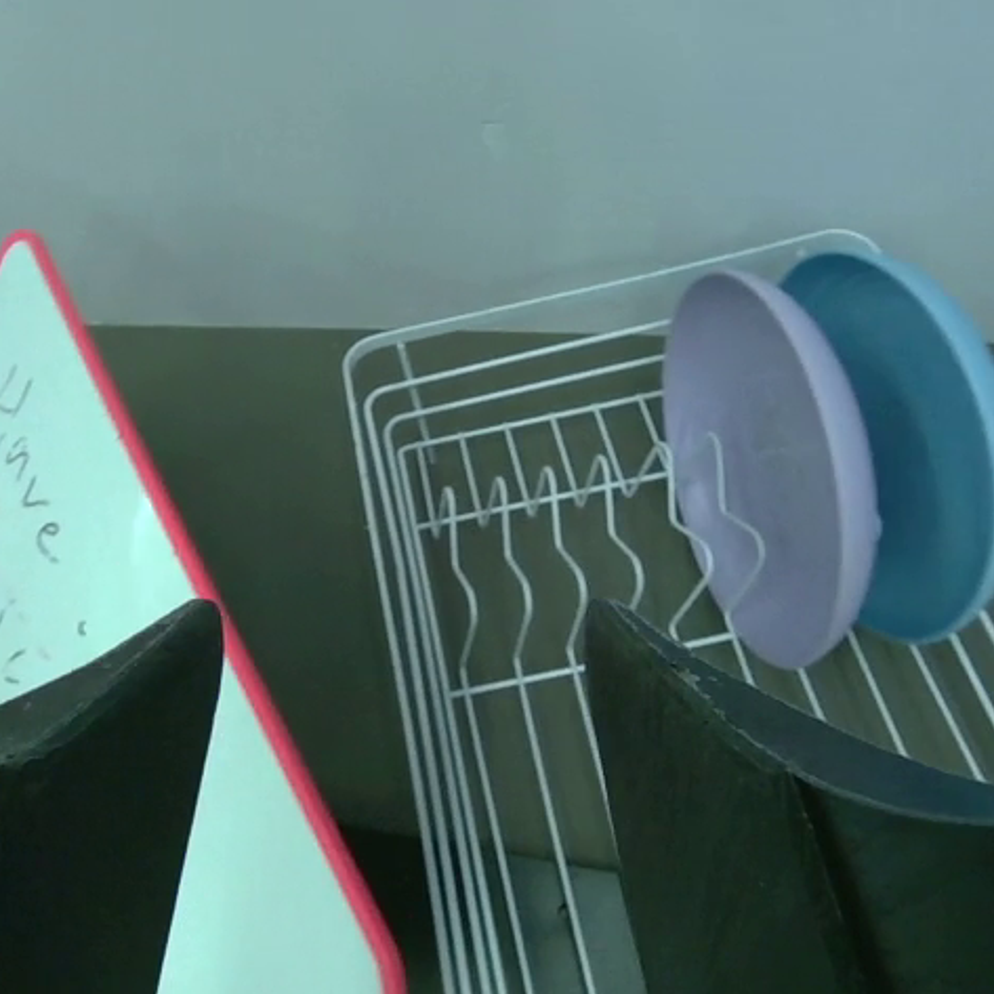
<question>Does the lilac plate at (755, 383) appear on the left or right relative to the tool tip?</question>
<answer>Going by the photo, right.</answer>
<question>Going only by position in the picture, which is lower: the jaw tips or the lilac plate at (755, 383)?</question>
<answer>In the picture, the jaw tips appear lower than the lilac plate at (755, 383).</answer>
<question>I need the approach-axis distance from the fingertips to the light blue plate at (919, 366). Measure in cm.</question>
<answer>19.3 cm in the pointing direction.</answer>
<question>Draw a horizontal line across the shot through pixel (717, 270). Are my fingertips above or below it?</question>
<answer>The fingertips appear below pixel (717, 270) in the shot.</answer>
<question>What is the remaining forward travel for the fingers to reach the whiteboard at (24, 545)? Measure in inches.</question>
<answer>Around 6.4 in forward.</answer>
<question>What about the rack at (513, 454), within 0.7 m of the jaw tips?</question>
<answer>yes</answer>
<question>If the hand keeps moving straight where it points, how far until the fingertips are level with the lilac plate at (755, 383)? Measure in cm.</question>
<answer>Something like 22.2 cm.</answer>
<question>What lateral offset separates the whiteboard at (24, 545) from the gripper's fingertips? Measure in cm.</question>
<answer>For the whiteboard at (24, 545): 19.0 cm left.</answer>
